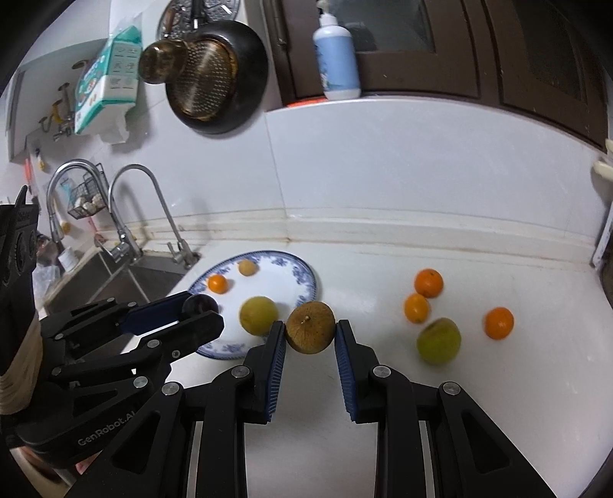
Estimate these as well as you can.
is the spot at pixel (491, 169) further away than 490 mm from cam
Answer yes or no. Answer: no
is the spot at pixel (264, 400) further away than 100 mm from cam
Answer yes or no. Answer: no
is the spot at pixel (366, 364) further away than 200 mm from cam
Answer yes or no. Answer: no
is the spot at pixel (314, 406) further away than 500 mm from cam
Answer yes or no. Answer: no
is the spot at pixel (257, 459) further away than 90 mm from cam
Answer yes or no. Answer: yes
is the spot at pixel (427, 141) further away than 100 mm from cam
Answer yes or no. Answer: yes
